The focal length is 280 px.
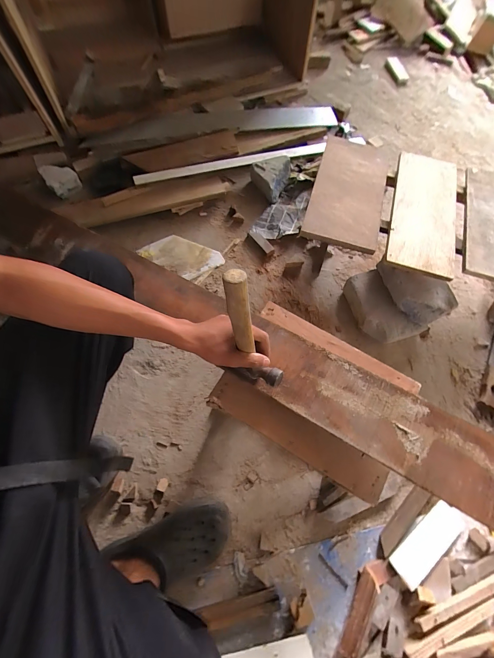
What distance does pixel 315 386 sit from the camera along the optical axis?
1.562 feet

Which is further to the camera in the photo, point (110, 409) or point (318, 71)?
point (318, 71)

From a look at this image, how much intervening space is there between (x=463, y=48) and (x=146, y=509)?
2488 mm

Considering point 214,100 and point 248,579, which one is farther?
point 214,100

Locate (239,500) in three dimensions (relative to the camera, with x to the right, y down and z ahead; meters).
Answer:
(-0.017, 0.380, 0.630)

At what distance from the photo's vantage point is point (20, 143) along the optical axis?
2.874 feet

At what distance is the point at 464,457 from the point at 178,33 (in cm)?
172.2

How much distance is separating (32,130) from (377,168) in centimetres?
100.9

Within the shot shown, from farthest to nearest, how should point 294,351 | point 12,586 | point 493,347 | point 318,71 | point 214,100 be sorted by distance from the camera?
point 318,71
point 214,100
point 493,347
point 294,351
point 12,586

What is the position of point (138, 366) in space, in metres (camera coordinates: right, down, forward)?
(-0.280, 0.098, 0.735)

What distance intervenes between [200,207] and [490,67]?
171.6cm

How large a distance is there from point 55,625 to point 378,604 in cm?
55.6

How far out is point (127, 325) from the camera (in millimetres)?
390

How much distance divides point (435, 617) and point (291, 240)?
0.92 m

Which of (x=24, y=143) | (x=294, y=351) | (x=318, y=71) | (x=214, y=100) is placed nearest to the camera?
(x=294, y=351)

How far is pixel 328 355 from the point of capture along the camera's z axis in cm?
49.5

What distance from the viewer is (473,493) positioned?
0.40 meters

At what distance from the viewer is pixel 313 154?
3.341 feet

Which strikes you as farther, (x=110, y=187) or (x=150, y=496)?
(x=110, y=187)

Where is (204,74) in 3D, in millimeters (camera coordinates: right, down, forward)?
(-158, -953, 1063)

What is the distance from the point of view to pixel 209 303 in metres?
0.56

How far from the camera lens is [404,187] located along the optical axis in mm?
745

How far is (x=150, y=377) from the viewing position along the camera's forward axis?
2.387 ft
